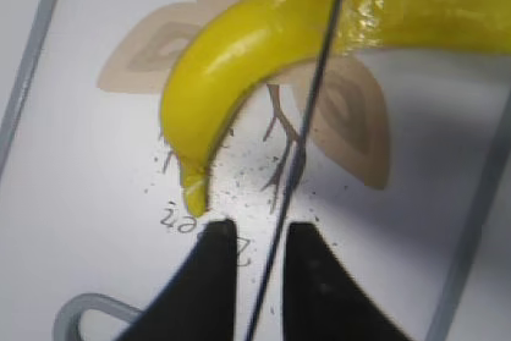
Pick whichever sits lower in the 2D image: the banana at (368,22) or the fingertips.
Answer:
the fingertips
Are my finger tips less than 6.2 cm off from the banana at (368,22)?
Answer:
nope
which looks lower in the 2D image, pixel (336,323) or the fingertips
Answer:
pixel (336,323)
